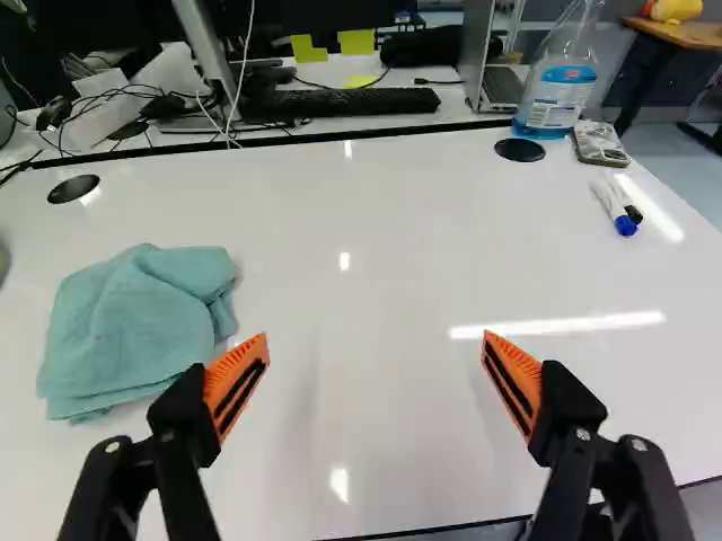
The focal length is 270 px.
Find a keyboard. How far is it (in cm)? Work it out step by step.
Position in the image: (276, 106)
Opposite edges: (242, 107), (438, 97)
Span in the image = √((438 − 242)² + (107 − 97)²) = 196 px
Physical span ≈ 43.5 cm
Depth = focal length × physical span / span in the image = 270 × 43.5 / 196 = 59.9 cm
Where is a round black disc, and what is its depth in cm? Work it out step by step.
Position in the image: (512, 149)
Opposite edges: (495, 150), (544, 150)
Span in the image = 544 − 495 = 49 px
Physical span ≈ 8.9 cm
Depth = focal length × physical span / span in the image = 270 × 8.9 / 49 = 49.0 cm
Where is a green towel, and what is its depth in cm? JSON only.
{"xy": [143, 315], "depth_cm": 24.6}
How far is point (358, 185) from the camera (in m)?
0.452
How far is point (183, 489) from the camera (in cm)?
8.8
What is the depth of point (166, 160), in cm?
53.1
